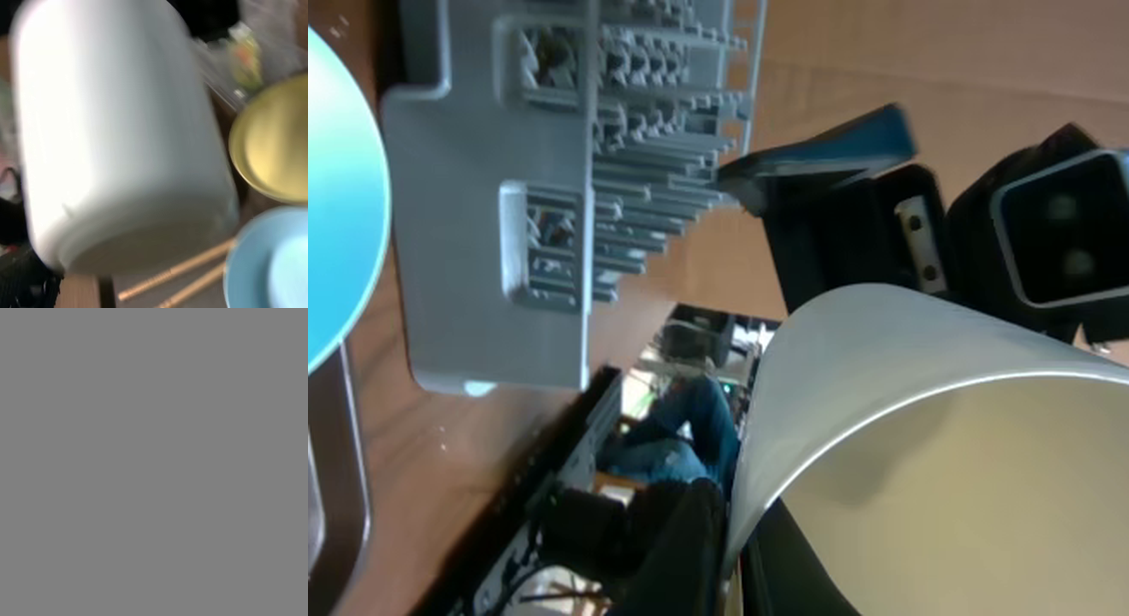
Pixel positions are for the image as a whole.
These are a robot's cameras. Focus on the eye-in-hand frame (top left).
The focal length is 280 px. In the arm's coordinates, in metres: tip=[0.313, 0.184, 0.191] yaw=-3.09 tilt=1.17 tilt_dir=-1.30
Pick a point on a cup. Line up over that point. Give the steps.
Cup: pixel (114, 128)
Where the gripper would land: (195, 254)
Offset right in the image ≈ -0.001 m
Offset up in the image ≈ 0.018 m
Image right, in the arm's axes = (cos(yaw), sin(yaw)) = (cos(-3.09), sin(-3.09)) = (-0.999, -0.052)
Image up, in the arm's axes = (-sin(yaw), cos(yaw)) = (0.052, -0.999)
Move = offset right · image right + offset up · image up = -0.001 · (-0.999, -0.052) + 0.018 · (0.052, -0.999) = (0.002, -0.018) m
Goal = tip + move = (0.313, 0.184) + (0.002, -0.018) = (0.315, 0.166) m
Distance to move = √(0.002² + (-0.018)²) = 0.018 m
Already lined up (within 0.02 m)? 0.018 < 0.02, so yes
